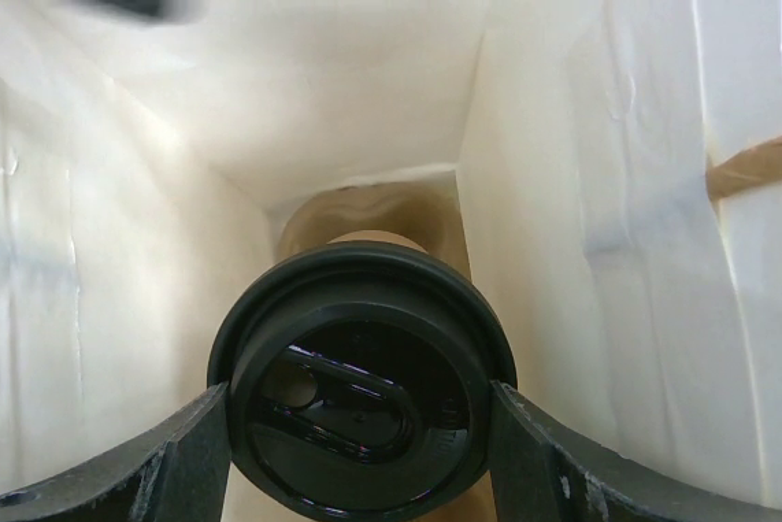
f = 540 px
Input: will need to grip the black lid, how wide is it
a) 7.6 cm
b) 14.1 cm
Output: a
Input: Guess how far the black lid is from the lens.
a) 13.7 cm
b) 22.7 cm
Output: a
